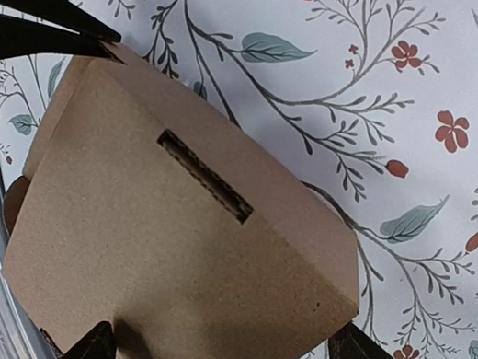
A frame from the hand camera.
Operator: The paper box @ (160, 226) should sit in the middle of the final image. Adding canvas is not allowed, only trimming: which side, right or left?
Robot: right
Operator: Were the paper box @ (160, 226) exchanged with an item placed at the very middle of the picture, in which direction, right or left, would the item be carried?
Robot: left
